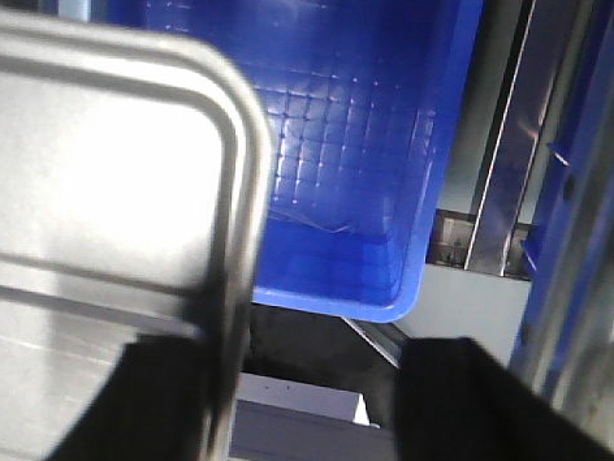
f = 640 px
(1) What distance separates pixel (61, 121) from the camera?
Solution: About 12.3 cm.
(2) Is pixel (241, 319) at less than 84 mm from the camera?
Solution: No.
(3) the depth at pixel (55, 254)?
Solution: About 13.0 cm.
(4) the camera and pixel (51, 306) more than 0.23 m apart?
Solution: No.
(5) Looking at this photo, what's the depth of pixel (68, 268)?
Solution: About 13.1 cm.
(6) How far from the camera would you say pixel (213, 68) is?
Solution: About 11.7 cm.
